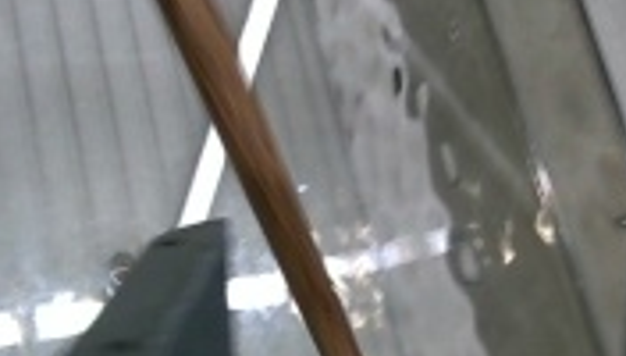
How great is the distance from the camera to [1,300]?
0.601 ft

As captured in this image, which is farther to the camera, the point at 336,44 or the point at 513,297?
the point at 336,44

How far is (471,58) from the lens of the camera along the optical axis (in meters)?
0.185

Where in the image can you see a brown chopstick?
(240,151)

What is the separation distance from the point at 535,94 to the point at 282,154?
0.074m

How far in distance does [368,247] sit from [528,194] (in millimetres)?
68

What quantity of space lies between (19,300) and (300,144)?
0.090 metres

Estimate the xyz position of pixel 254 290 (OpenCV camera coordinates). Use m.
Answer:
(-0.015, 0.031, 0.210)

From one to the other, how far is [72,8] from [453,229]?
0.120 metres

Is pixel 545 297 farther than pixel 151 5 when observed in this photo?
No

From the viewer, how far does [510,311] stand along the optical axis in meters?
0.178

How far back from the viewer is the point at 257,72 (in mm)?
236

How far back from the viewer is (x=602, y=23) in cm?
31.6

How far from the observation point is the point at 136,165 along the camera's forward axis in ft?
0.689

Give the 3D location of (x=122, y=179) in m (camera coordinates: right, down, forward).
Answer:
(-0.049, 0.001, 0.207)

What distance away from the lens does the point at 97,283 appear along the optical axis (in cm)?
19.4

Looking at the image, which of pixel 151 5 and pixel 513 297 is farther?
pixel 151 5

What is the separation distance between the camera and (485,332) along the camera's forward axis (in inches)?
7.37
